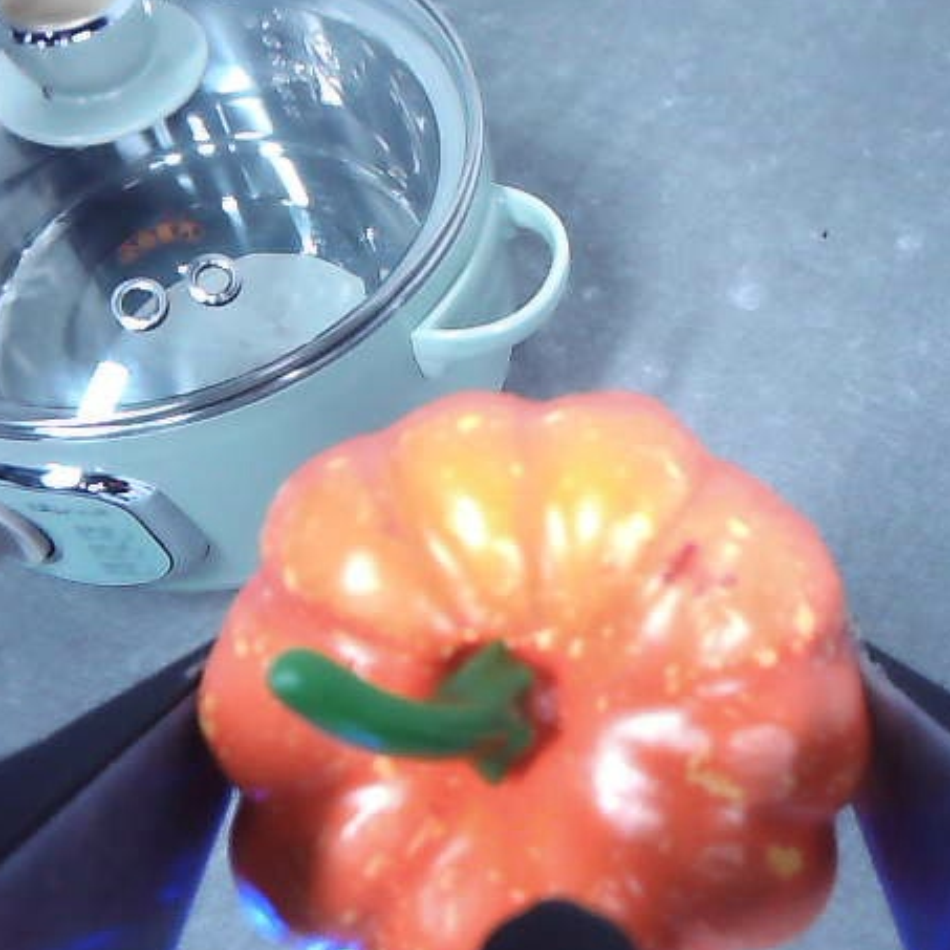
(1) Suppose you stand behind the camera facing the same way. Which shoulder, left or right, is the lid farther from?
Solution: right
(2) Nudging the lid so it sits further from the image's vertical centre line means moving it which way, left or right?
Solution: left
